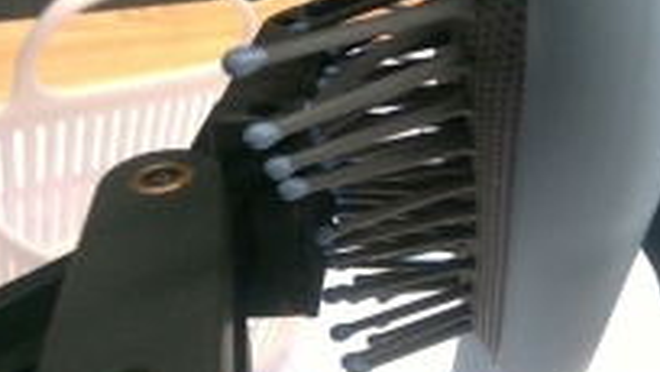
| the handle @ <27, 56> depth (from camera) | 9.4 inches |
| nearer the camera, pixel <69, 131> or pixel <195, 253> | pixel <195, 253> |
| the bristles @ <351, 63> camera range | 3.3 inches |
